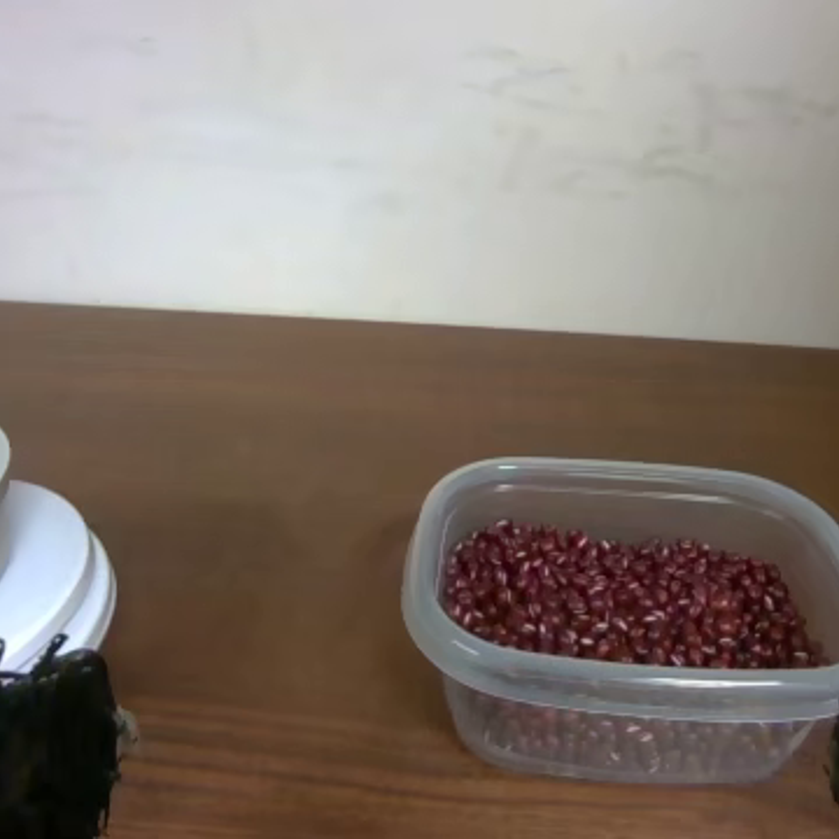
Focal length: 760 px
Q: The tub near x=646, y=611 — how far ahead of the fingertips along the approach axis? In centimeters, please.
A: 15.5 centimeters.
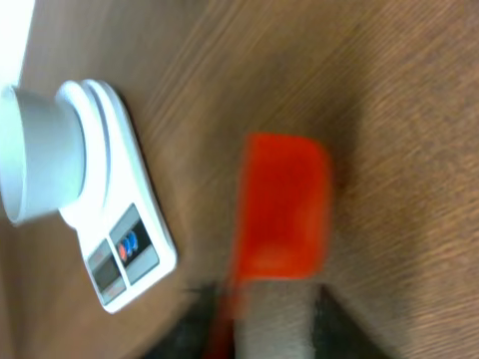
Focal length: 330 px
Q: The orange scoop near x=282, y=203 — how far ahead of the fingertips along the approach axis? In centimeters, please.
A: 3.0 centimeters.
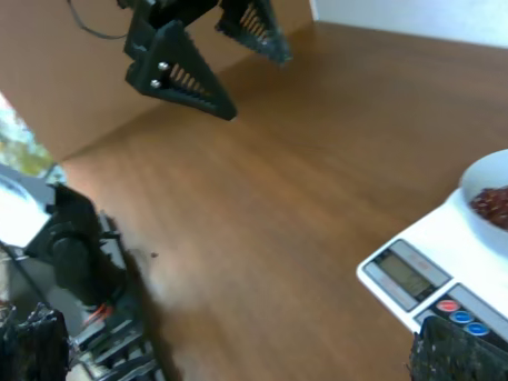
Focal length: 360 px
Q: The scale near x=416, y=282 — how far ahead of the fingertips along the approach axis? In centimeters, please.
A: 21.8 centimeters.
